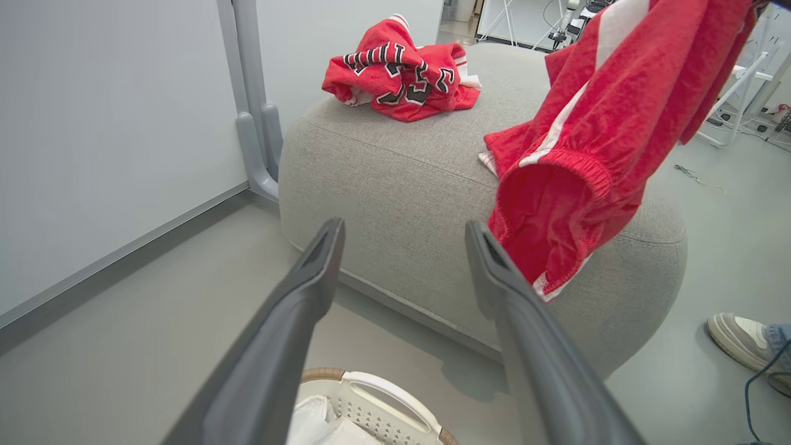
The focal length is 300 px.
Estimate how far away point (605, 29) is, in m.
0.218
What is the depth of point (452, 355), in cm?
46.9
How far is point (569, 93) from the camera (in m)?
0.236
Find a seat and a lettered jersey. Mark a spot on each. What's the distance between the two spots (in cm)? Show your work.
Seat: pixel (401, 179), depth: about 34.8 cm
Lettered jersey: pixel (399, 77), depth: about 35.3 cm
Gap across the image: about 12.1 cm
Depth gap = 35.3 - 34.8 = 0.5 cm
Distance = sqrt(gap across the image^2 + depth gap^2) = sqrt(12.1^2 + 0.5^2) = 12.1 cm
